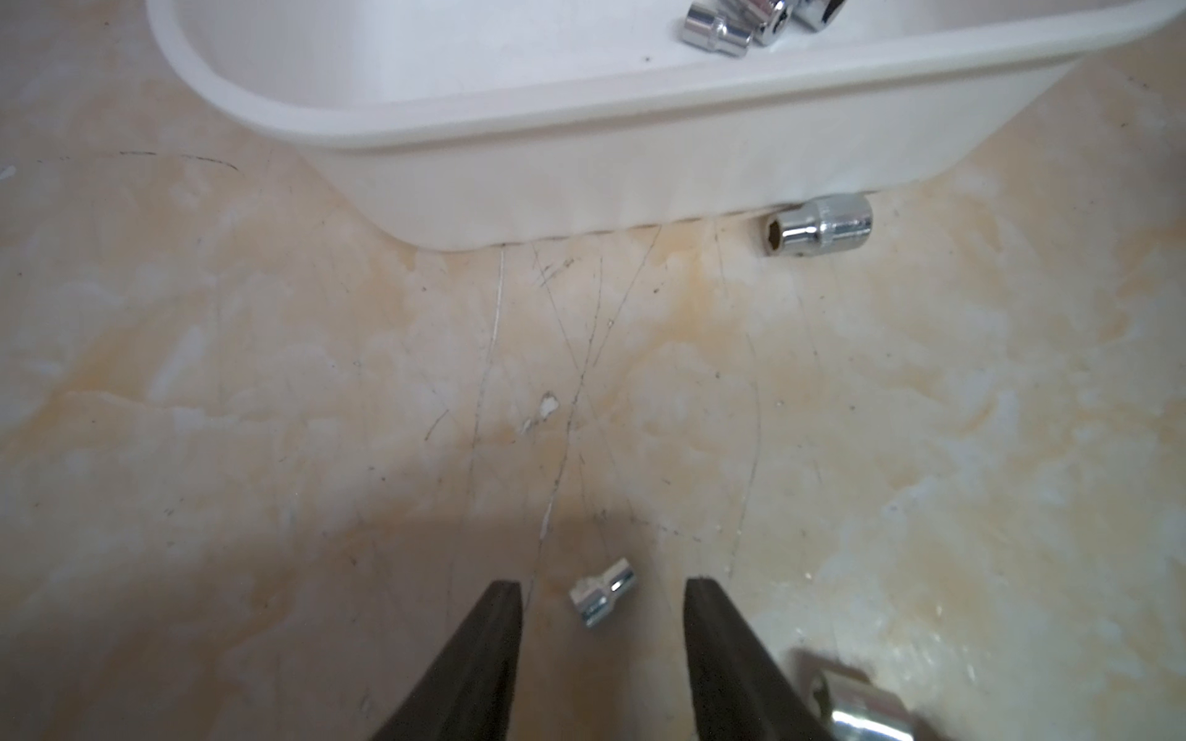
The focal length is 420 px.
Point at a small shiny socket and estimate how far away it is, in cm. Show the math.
Location: (829, 225)
Opposite edges: (814, 199), (823, 253)
Apparent span = sqrt((823 - 814)^2 + (253 - 199)^2) = 55 px
Actual span ≈ 1.7 cm
Depth = focal length * actual span / apparent span = 420 * 1.7 / 55 = 13.0 cm
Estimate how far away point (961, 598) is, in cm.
11.7
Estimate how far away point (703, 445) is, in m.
0.129
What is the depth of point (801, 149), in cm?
11.0
